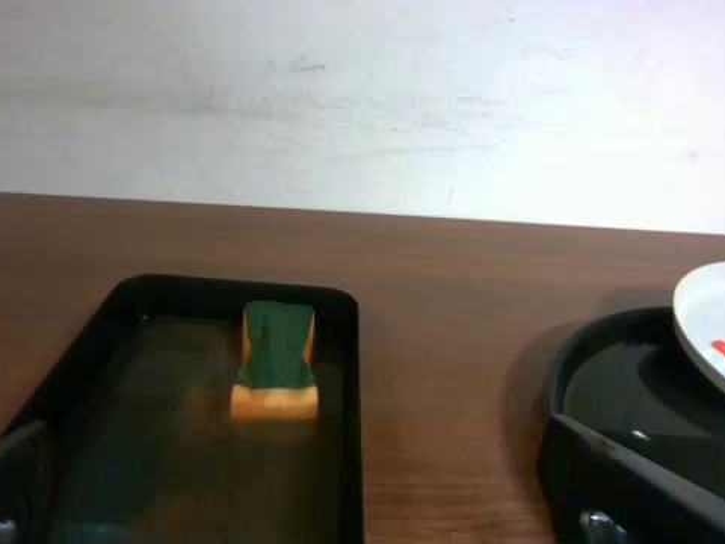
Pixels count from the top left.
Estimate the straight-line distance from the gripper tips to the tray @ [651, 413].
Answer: 34.5 centimetres
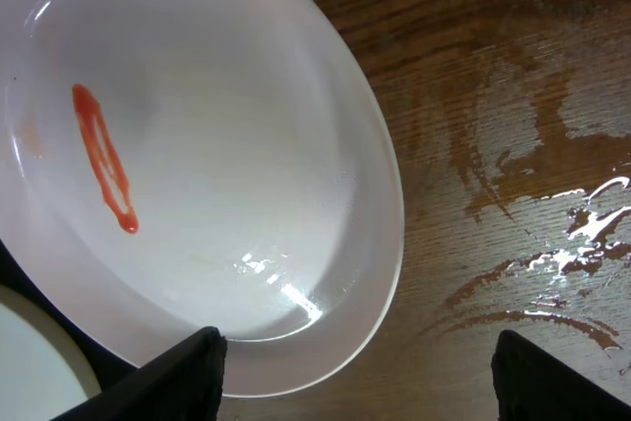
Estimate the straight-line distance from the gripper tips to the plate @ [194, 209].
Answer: 11.4 centimetres
